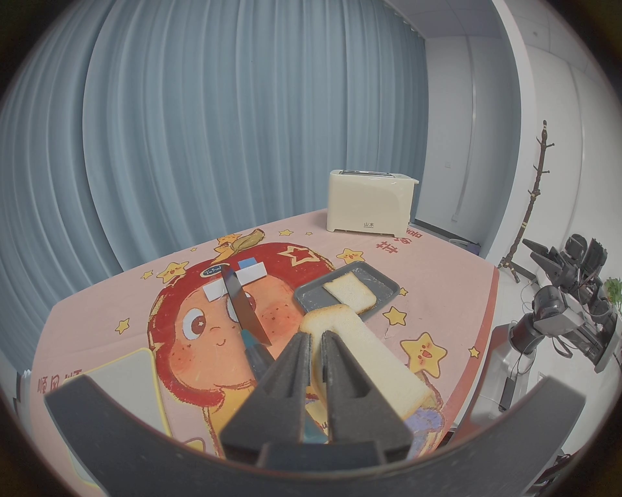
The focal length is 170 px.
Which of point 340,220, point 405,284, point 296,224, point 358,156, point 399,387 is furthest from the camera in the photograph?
point 358,156

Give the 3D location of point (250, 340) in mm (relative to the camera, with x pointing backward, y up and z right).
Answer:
(-145, -88, -58)

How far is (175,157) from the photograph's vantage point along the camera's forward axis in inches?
24.21

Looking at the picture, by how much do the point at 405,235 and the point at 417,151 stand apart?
6.778ft

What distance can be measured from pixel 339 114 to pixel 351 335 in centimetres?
139.5

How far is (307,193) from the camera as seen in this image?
1175 millimetres

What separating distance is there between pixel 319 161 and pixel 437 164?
1.877 m

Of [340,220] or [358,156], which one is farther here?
[358,156]

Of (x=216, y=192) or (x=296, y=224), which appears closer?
(x=296, y=224)

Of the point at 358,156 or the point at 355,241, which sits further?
the point at 358,156

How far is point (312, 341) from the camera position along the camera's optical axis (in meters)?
0.080

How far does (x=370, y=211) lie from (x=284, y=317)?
1.074 feet

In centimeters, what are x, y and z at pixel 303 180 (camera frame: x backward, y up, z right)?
(-111.4, 47.2, -5.1)

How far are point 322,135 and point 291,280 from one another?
43.72 inches

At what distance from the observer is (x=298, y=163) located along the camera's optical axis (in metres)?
1.046

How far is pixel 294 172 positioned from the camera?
1.072 m

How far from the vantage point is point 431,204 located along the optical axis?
2.096m

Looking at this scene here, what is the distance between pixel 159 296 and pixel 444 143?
9.392ft

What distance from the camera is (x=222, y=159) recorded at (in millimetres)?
754

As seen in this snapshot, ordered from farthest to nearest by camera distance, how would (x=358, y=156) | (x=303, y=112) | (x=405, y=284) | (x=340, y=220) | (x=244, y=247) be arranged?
(x=358, y=156) → (x=303, y=112) → (x=340, y=220) → (x=244, y=247) → (x=405, y=284)

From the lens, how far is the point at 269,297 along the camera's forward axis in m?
0.268

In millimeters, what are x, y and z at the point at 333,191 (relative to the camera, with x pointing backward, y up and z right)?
(-413, 145, 57)

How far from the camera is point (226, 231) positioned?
0.936 meters
